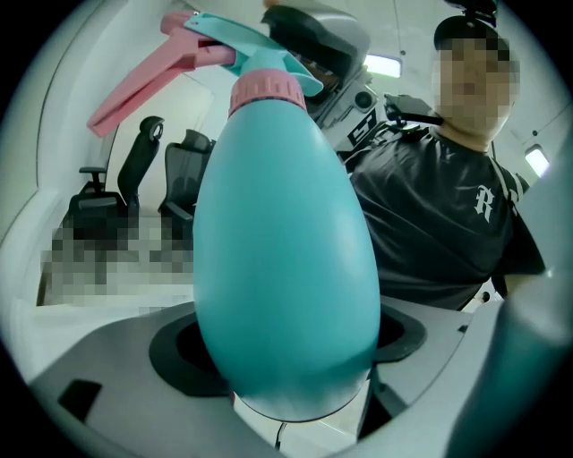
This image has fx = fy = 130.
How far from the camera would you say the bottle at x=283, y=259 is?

55 mm

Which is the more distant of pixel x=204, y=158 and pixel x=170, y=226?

Pixel x=204, y=158

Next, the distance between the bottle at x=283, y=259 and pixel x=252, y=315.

29 mm

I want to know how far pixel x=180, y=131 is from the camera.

1179 mm

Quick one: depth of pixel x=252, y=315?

52 mm

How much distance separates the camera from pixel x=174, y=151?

772 mm

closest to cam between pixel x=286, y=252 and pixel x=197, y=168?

Pixel x=286, y=252

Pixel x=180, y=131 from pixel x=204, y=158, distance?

685 mm

